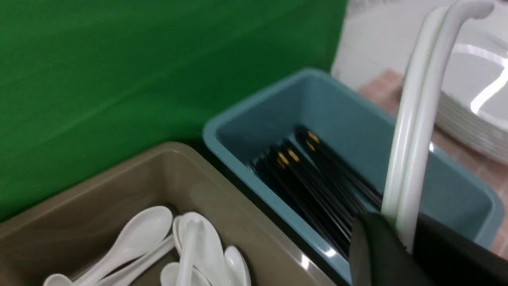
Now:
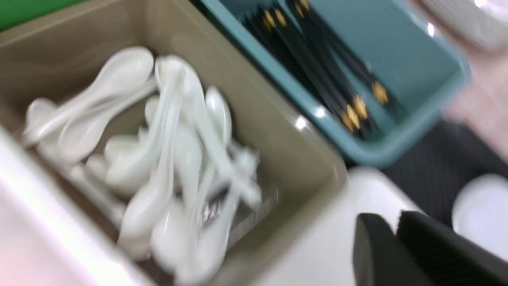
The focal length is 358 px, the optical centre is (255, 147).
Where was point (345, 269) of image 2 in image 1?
out of view
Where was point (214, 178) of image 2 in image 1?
out of view
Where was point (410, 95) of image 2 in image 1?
hidden
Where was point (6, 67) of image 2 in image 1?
[25, 242]
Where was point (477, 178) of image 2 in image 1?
out of view
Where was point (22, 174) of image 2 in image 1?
out of view
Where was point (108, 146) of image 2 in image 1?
out of view
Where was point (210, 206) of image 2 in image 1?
out of view
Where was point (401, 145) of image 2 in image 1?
out of view
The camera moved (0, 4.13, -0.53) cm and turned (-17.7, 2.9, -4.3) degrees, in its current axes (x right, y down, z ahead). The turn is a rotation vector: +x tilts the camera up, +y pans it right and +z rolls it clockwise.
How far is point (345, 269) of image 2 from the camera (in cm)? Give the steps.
Match in image 1: out of view, so can't triangulate
Depth by eye ≈ 38.9 cm
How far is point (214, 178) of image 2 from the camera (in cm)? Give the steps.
Match in image 1: out of view, so can't triangulate
Depth by eye ≈ 36.9 cm
